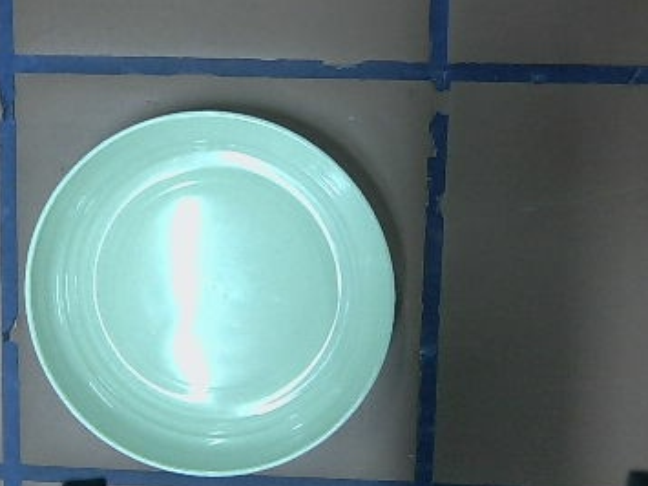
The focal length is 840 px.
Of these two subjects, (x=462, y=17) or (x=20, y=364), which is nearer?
(x=462, y=17)

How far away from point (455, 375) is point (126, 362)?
0.190 meters

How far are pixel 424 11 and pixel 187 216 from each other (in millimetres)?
174

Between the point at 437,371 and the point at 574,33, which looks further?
the point at 437,371

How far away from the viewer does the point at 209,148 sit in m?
0.460

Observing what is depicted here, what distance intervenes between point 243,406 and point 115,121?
17.9 cm

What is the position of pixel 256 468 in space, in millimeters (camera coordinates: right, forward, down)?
(-38, 480, 126)

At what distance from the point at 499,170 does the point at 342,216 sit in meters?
0.091

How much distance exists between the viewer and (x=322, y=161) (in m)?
0.454

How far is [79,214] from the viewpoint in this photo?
1.522ft

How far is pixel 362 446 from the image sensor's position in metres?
0.504

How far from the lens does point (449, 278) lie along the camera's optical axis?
0.484m

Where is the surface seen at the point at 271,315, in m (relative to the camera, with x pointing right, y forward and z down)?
(-0.030, 0.485, 0.041)

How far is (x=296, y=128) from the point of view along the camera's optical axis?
47.0 centimetres

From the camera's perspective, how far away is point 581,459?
0.503 m

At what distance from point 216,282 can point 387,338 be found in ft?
0.334

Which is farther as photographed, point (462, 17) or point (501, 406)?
point (501, 406)

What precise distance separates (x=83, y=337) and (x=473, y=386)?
0.741 ft

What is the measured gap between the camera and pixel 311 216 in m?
0.471

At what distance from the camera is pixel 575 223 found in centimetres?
47.7

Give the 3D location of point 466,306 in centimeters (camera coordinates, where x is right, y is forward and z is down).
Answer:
(8.1, 48.7, 3.6)
